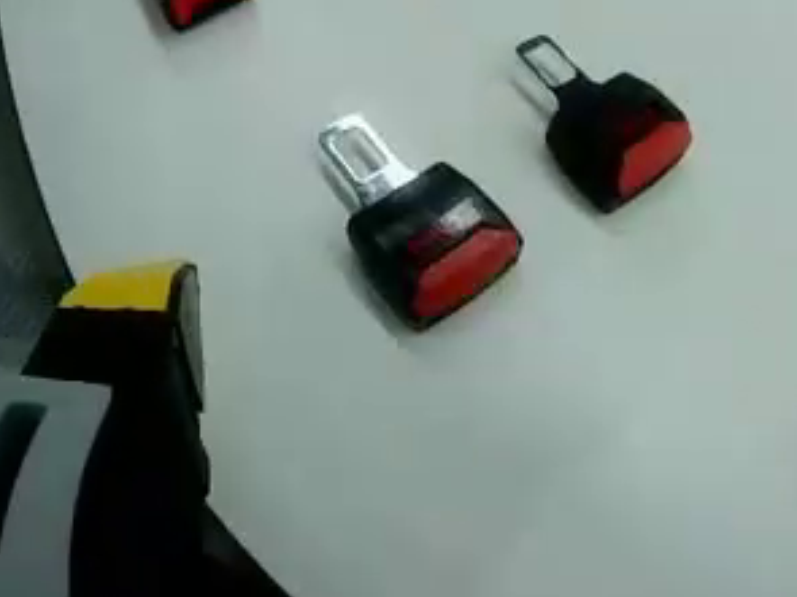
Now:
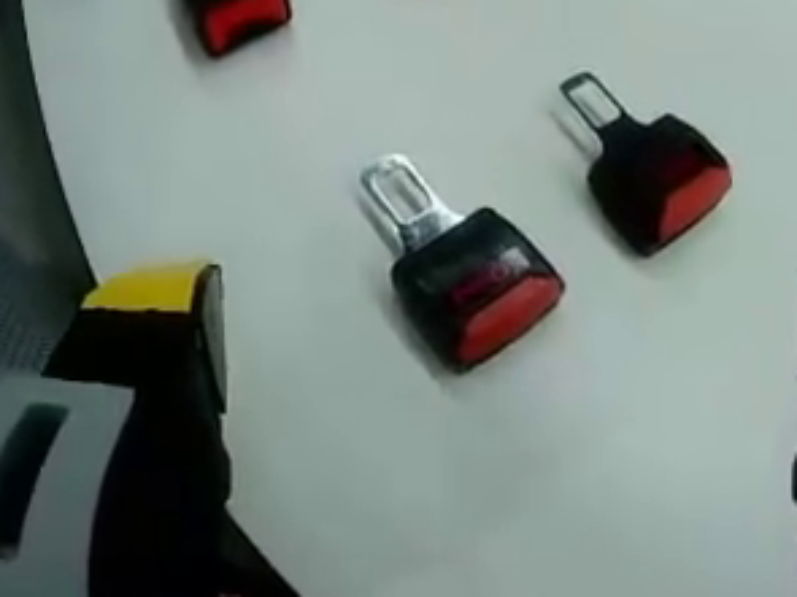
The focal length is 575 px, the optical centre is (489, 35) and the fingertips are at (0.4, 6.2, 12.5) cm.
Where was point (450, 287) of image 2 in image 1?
[406, 241]
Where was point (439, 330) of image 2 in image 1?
[396, 287]
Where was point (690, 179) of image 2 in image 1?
[647, 134]
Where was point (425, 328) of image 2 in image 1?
[384, 286]
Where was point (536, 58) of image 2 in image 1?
[493, 24]
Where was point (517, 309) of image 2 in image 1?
[474, 263]
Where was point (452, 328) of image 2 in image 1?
[408, 282]
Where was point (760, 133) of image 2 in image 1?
[721, 96]
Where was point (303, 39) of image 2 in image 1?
[265, 12]
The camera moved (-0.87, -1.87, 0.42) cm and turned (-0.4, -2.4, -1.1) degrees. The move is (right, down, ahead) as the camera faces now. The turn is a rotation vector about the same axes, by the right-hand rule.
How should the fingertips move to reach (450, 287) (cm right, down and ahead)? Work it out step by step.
Same point in image 1: (406, 241)
Lens distortion: too large to triangulate
Depth by eye ≈ 18.5 cm
Right of the camera ≈ -1.4 cm
Down from the camera ≈ 8.7 cm
From the fingertips = (right, down, depth) - fingertips = (-1.4, 8.7, 18.5) - (0.4, 6.2, 12.5) = (-1.8, 2.5, 6.0) cm
Between the fingers? no
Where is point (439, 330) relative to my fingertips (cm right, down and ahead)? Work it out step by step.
Same point in image 1: (396, 287)
Lens distortion: too large to triangulate
Depth by eye ≈ 17.9 cm
Right of the camera ≈ -1.7 cm
Down from the camera ≈ 10.2 cm
From the fingertips = (right, down, depth) - fingertips = (-1.7, 10.2, 17.9) - (0.4, 6.2, 12.5) = (-2.1, 4.0, 5.4) cm
Between the fingers? no
